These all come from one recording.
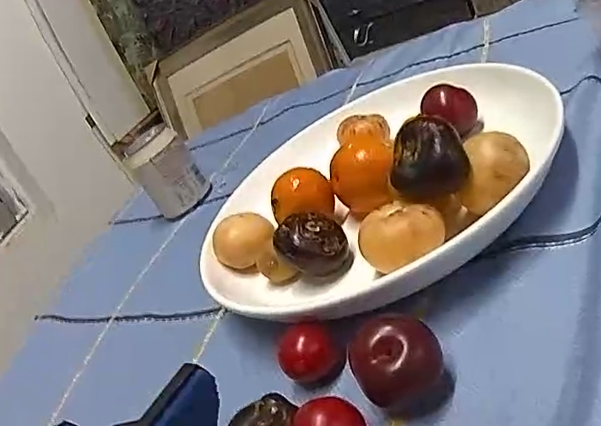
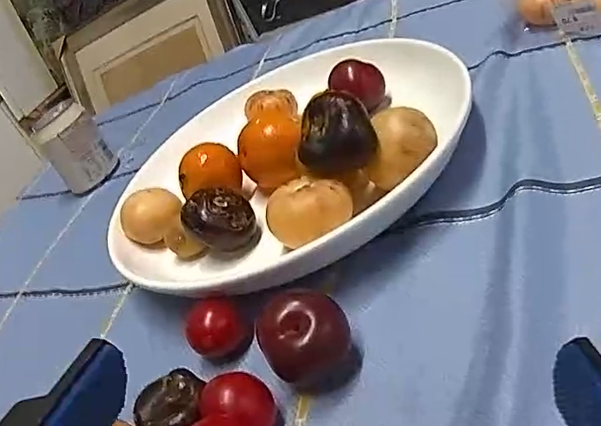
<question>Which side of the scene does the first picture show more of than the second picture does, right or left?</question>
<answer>Left</answer>
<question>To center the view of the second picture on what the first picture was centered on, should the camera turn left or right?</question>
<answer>Left</answer>
